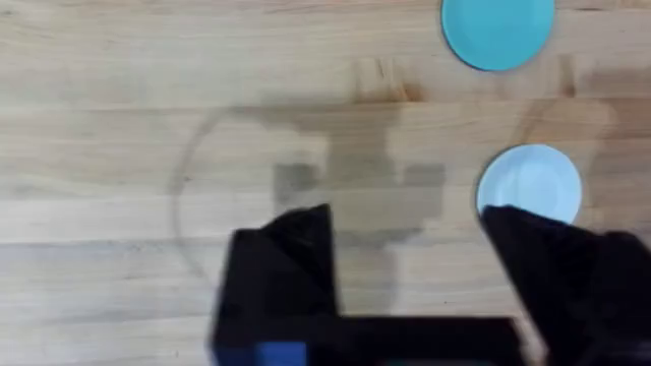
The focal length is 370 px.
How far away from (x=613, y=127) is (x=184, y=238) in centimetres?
48.1

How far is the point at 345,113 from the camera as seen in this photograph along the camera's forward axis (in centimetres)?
38.9

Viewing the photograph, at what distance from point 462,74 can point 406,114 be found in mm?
71

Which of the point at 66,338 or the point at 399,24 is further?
the point at 66,338

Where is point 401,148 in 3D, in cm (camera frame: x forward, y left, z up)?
(39.7, -8.4, 4.1)

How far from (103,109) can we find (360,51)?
0.270m

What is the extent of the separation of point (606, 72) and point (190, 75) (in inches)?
17.26

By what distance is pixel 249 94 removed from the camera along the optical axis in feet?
1.254

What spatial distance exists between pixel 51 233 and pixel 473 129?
461 mm

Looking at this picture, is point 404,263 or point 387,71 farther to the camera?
point 404,263

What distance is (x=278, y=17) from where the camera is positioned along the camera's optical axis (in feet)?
1.227

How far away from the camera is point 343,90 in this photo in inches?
15.21

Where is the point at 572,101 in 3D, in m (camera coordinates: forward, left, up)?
(0.398, -0.268, 0.092)

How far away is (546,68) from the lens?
0.392m

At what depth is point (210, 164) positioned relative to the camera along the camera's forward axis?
389 millimetres

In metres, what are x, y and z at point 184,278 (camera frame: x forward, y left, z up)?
(0.404, 0.150, -0.099)

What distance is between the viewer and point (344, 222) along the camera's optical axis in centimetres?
40.5

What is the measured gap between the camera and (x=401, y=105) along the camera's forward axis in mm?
391

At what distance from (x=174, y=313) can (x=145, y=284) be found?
4.5cm

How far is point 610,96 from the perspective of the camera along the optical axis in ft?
1.310
